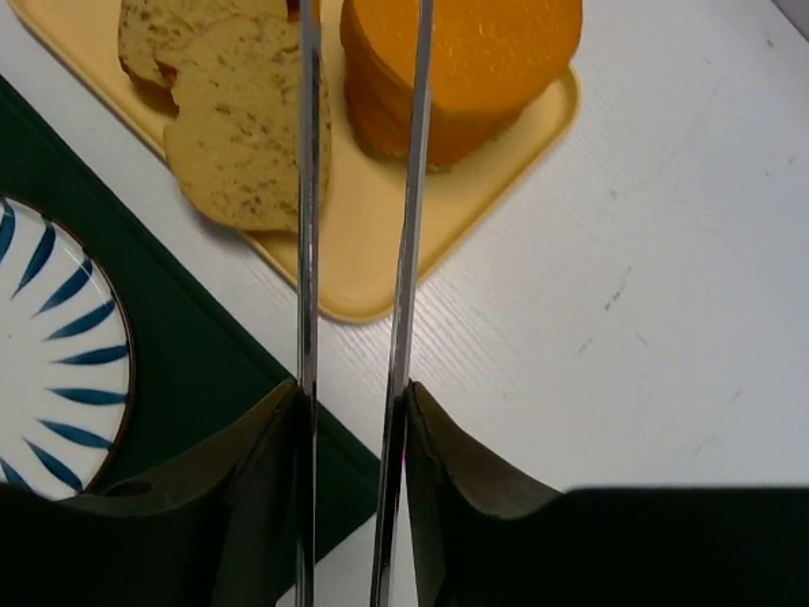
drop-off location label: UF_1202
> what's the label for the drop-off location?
it's UF_1202
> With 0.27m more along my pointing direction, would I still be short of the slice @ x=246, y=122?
No.
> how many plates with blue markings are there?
there is one plate with blue markings.
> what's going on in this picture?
a gripper with two thin metal fingers is held over a yellow tray with tan, bread-like slices and orange pieces on a white surface, with a blue and white plate on dark green material off to the left.
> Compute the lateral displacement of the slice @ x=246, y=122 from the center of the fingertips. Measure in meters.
0.063m to the left or so.
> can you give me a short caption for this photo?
a gripper reaching over a yellow tray of tan and orange food-like pieces.
